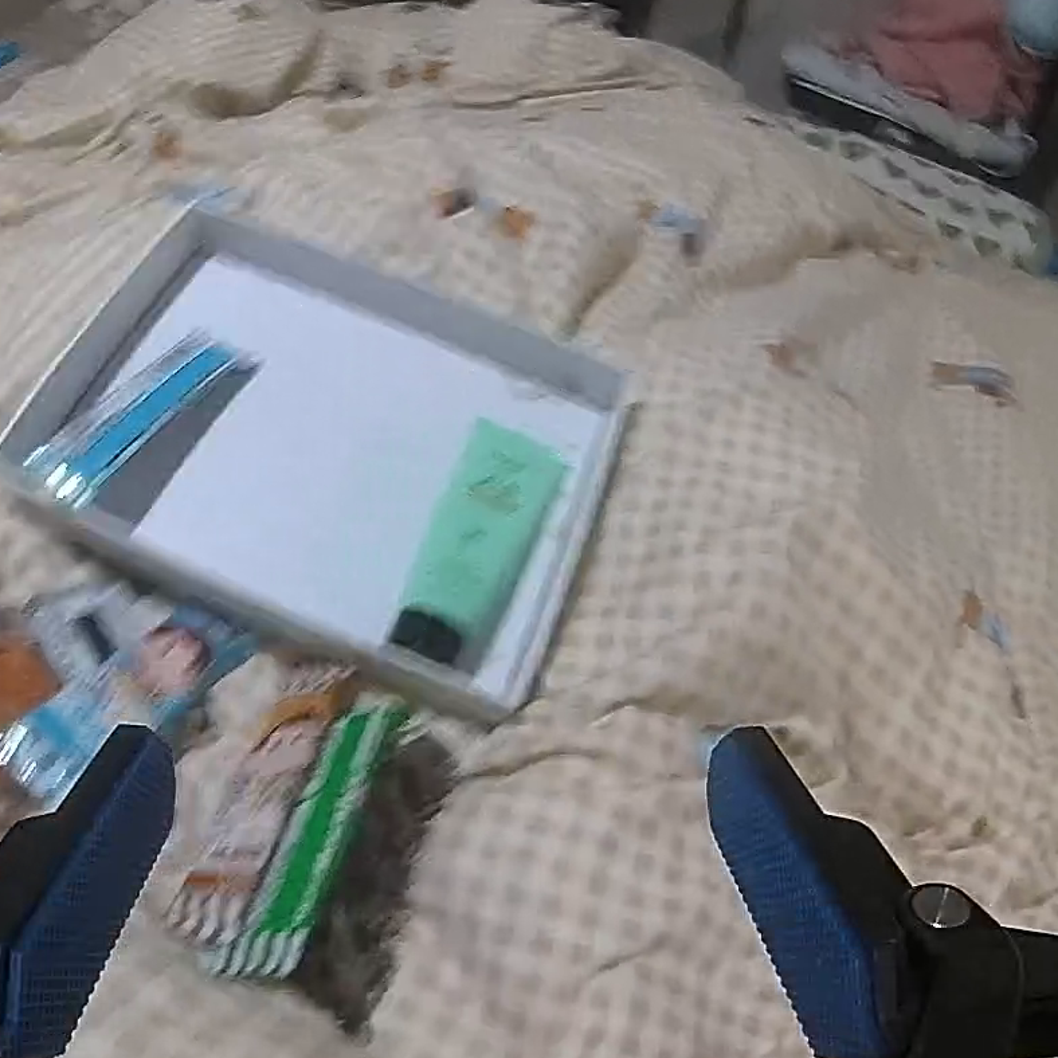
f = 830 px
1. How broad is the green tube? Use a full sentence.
Side to side, the width of the green tube is about 4.9 cm.
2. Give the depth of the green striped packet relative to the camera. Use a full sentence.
By my estimate, the green striped packet is 27.9 cm from the camera.
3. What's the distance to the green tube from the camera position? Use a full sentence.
The range from the camera to the green tube is 39.4 cm.
